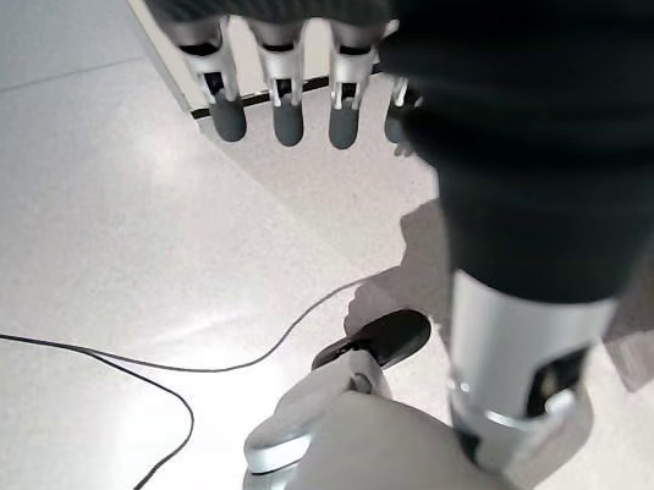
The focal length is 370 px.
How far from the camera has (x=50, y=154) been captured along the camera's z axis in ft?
2.39

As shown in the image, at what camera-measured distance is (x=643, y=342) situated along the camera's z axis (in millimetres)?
597

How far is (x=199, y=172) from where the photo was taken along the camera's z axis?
0.71m

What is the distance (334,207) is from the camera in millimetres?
688

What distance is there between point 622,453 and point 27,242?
1.04 metres

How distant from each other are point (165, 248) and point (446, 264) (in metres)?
0.50

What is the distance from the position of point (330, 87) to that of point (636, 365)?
69.7 centimetres

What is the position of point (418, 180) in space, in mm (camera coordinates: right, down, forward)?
(167, -117, 698)

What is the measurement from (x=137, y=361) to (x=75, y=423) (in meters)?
0.14

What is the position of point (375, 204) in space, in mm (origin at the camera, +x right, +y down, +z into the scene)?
(89, -73, 688)

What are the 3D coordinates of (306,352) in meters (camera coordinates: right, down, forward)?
(-0.035, 0.180, 0.617)

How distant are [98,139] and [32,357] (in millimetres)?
412

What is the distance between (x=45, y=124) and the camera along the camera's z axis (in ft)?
2.45

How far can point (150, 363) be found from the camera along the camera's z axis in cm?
61.3

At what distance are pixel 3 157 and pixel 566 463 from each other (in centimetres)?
111.1

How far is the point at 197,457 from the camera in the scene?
0.56 metres

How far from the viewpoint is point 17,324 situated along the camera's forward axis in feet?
2.08

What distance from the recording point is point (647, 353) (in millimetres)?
593
